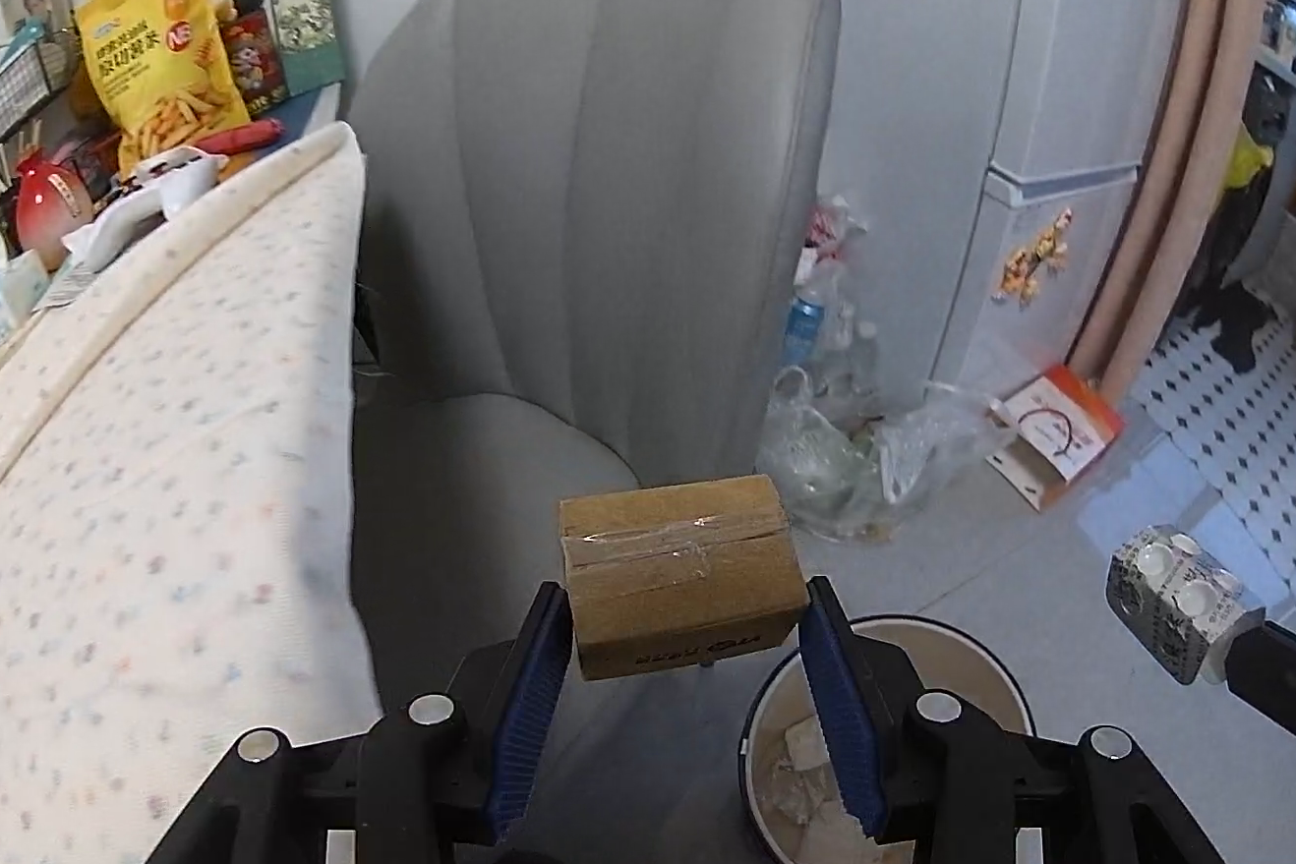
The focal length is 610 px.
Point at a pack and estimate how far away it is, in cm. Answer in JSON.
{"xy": [1174, 596], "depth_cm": 10.8}
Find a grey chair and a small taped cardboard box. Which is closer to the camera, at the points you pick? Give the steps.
Grey chair: at (604, 207), depth ≈ 42.5 cm
Small taped cardboard box: at (677, 576), depth ≈ 11.2 cm
Compare the depths: 11.2 < 42.5
Closer to the camera: small taped cardboard box
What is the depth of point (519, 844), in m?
0.681
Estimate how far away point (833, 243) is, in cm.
100.0
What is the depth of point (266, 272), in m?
0.271
